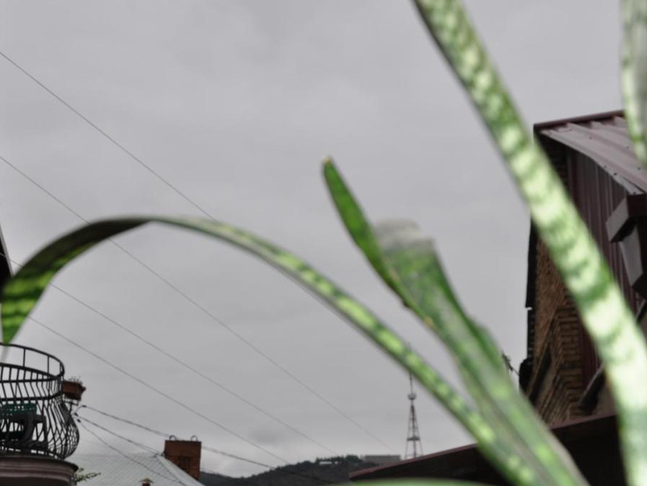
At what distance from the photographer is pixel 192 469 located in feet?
83.2

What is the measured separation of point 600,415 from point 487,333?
3.83 m

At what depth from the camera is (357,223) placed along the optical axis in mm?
689

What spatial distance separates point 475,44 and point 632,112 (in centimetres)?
14

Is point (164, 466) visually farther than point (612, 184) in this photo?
Yes

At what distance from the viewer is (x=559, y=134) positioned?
740 cm

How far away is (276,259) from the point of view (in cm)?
59

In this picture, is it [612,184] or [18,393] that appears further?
[18,393]

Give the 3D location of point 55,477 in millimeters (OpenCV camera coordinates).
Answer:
(-3222, 2815, 10423)

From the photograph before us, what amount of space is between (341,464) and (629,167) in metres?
24.7

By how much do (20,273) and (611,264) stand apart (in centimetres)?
630

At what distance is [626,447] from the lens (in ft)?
1.74

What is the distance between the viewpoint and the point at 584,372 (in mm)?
7734

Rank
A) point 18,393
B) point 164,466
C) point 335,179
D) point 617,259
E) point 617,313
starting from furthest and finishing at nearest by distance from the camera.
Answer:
point 164,466 > point 18,393 > point 617,259 > point 335,179 > point 617,313

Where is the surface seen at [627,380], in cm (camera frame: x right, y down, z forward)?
(20, 9, 55)

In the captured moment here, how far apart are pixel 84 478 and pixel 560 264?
1475 cm

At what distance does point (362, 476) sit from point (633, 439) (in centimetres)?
428

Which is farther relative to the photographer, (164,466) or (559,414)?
(164,466)

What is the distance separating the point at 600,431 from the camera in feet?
13.9

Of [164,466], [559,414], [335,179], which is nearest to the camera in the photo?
[335,179]

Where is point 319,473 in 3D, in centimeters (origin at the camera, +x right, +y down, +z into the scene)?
(-12, 817, 3048)

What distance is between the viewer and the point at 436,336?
0.59 metres

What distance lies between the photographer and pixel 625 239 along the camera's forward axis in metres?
3.41
